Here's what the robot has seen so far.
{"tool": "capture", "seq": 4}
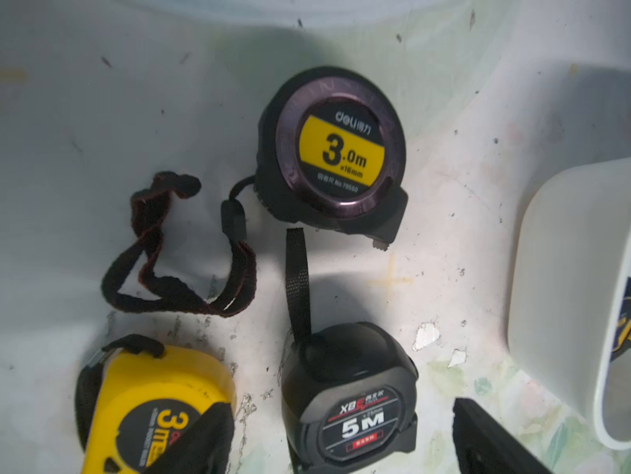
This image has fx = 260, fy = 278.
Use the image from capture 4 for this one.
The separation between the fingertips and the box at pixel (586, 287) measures 13.3 cm.
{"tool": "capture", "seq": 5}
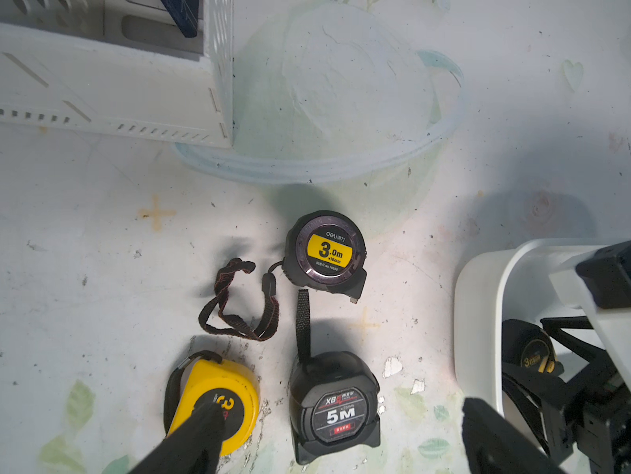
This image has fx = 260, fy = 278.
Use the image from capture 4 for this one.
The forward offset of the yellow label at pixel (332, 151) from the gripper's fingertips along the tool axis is 4.1 cm.
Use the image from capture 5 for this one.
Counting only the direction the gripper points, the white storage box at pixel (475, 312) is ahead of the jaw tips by 11.5 cm.
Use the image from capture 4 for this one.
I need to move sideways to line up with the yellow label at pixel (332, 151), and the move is 0.3 cm left.
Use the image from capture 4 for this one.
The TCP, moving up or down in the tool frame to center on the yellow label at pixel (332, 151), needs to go 7.5 cm up.
